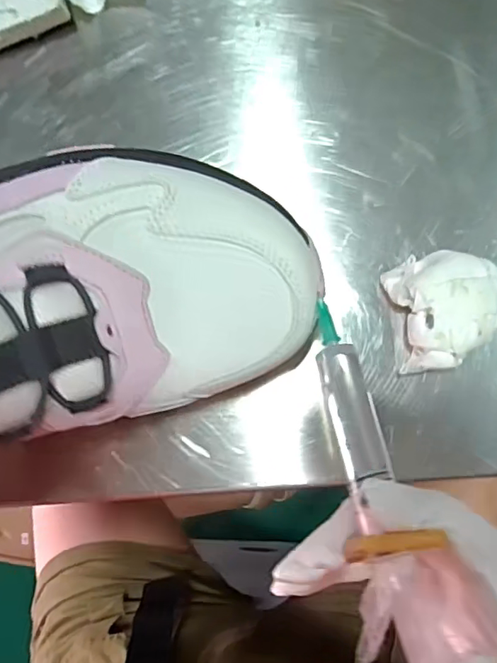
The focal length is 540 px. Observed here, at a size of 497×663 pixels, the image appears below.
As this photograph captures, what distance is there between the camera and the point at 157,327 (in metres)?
0.203

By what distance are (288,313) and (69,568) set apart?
425mm

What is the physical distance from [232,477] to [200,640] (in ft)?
0.646

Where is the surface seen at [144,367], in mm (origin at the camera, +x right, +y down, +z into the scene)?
(-37, 15, 204)

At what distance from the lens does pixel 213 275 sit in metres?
0.202

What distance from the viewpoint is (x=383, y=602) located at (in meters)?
0.164

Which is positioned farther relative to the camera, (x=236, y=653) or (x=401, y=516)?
(x=236, y=653)

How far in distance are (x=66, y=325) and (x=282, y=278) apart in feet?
0.251

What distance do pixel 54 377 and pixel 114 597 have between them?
360 mm

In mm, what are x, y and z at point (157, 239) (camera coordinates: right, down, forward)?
(-31, -31, 202)

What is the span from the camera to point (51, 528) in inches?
22.78

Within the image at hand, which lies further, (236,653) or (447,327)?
(236,653)

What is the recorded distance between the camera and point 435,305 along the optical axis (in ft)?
0.790

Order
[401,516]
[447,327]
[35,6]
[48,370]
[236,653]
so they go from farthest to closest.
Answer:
[236,653], [35,6], [447,327], [48,370], [401,516]

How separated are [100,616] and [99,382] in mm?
349

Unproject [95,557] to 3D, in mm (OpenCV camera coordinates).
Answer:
(-144, 217, 510)

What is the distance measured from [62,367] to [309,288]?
0.092m

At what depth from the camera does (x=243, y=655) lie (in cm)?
36.4

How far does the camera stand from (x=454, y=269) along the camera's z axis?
24.7 cm

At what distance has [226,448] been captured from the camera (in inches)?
10.89

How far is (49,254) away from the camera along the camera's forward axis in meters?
0.197

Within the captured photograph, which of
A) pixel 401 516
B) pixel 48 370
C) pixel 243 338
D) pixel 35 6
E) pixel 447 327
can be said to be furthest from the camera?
pixel 35 6

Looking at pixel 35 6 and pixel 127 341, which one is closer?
pixel 127 341
